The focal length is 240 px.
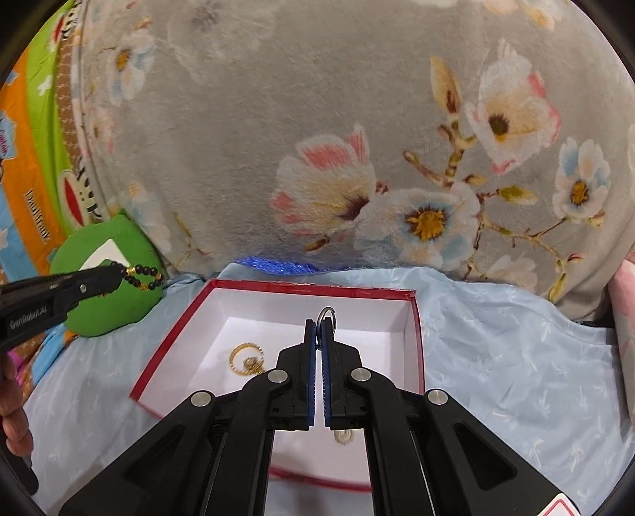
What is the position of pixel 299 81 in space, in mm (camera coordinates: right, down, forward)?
(-25, -242, 255)

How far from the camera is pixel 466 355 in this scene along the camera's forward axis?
30.8 cm

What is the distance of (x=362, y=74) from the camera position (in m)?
0.236

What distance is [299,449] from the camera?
0.237m

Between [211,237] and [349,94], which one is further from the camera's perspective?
[211,237]

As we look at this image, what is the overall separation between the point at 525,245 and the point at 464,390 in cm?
27.4

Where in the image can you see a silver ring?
(327, 315)

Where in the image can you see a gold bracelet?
(244, 359)

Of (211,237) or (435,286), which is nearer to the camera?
(435,286)

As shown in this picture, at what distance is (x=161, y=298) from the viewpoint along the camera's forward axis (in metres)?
0.529

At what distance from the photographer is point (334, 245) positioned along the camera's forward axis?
1.441ft

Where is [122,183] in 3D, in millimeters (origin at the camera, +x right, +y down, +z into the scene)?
(-460, -195, 414)

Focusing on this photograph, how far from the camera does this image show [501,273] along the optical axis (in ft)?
1.258

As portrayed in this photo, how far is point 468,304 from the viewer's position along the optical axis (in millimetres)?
358

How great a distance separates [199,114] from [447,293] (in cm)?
49.9

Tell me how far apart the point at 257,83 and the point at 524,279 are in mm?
581

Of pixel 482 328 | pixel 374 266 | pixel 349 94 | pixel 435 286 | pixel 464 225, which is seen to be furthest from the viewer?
pixel 374 266

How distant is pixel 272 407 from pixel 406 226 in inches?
14.25

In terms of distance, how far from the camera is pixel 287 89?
0.265 metres
